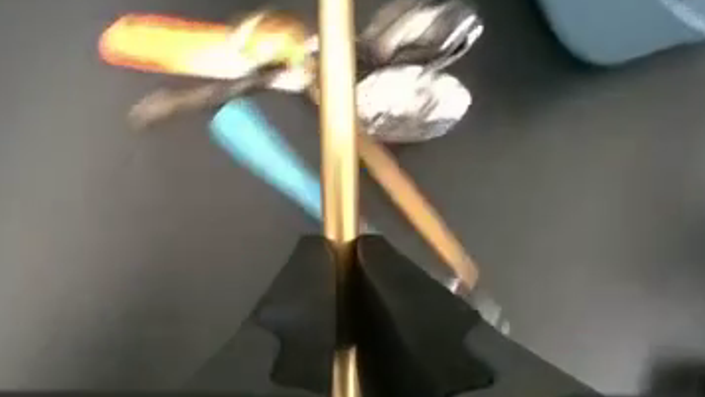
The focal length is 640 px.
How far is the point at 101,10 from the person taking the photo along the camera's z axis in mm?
272

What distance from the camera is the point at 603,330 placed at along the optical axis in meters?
0.336

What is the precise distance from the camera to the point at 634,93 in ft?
1.223

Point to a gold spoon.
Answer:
[330,24]

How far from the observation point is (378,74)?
29.7cm

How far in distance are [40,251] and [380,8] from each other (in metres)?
0.196

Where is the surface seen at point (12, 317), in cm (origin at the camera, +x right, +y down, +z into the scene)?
(-13.3, 4.7, 24.0)

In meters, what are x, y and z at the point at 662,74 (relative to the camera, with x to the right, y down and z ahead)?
(0.176, -0.072, 0.382)

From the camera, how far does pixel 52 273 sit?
0.247 m

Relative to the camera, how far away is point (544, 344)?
0.323 meters

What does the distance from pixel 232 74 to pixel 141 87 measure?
0.041 m

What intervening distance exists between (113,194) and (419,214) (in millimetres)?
139

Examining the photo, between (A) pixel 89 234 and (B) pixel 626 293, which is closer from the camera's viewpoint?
(A) pixel 89 234

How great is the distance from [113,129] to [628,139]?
27.1 cm

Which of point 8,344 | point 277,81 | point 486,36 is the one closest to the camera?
point 8,344

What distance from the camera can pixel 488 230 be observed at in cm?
32.3

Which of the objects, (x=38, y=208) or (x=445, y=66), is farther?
(x=445, y=66)

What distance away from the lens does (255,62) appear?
278 millimetres
